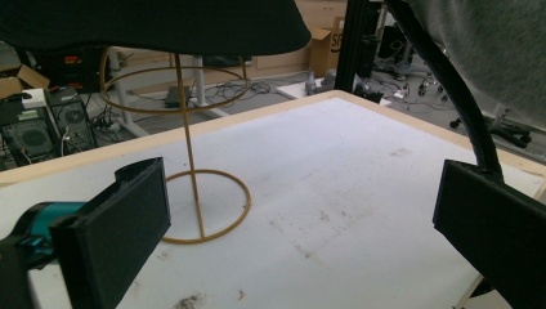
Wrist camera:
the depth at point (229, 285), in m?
roughly 0.306m
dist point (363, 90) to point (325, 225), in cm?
roughly 235.1cm
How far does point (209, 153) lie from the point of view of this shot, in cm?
roughly 53.5cm
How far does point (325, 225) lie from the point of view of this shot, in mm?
roughly 388mm
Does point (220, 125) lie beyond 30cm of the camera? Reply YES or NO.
YES
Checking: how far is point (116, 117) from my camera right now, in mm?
roughly 2024mm
